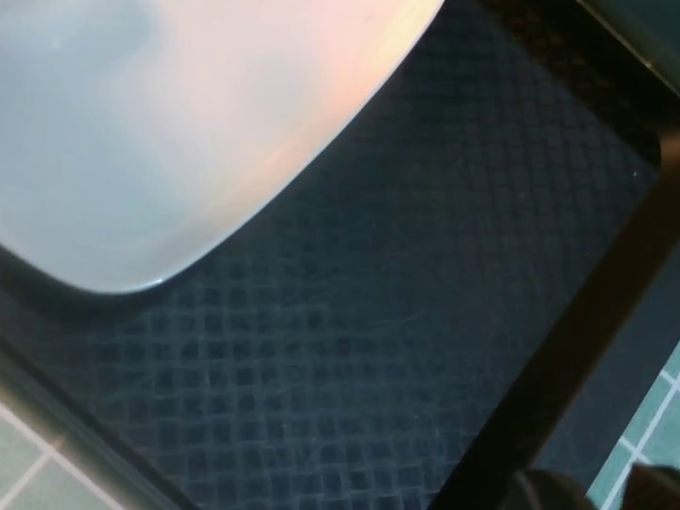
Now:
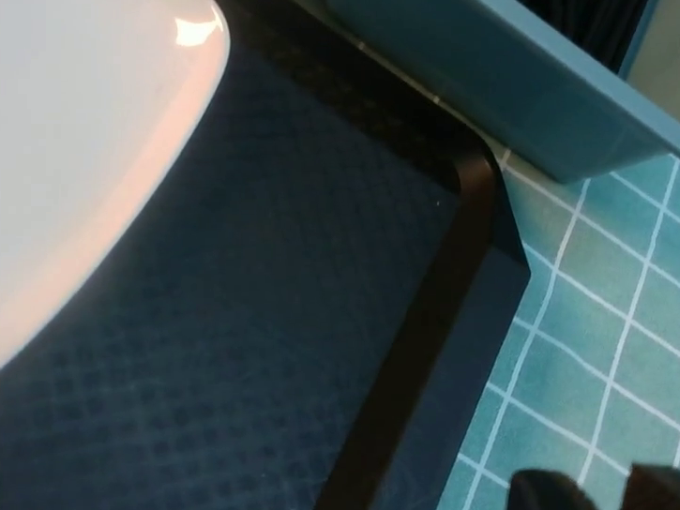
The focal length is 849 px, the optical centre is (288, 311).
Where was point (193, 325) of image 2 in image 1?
[368, 258]
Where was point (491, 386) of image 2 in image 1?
[663, 371]
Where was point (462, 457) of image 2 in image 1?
[623, 437]
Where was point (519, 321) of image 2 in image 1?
out of view
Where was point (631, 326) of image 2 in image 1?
out of view
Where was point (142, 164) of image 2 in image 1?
[344, 89]
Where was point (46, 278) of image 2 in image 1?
[238, 188]
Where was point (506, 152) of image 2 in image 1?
out of view
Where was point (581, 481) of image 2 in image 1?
out of view
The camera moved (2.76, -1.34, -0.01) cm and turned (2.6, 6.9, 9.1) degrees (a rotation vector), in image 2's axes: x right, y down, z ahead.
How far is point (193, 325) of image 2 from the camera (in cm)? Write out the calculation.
Match in image 1: (368, 258)
Lens distortion: small
Corrected for the turn = (368, 258) rotated by (-2.6, -6.9, -9.1) degrees = (260, 293)
Disparity in x = 260 − 193 = 67 px
Pixels from centre = 260 − 288 = -28 px
Depth = (focal length × move right − pixels from centre × move ahead) ÷ disparity = (849 × 2.76 − (-28) × (-0.01)) ÷ 67 = (2343.24 − 0.28) ÷ 67 = 2342.96 ÷ 67 = 35.0 cm
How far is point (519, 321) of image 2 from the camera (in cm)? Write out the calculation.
Match in image 1: out of view, so can't triangulate
Estimated depth ≈ 41.9 cm
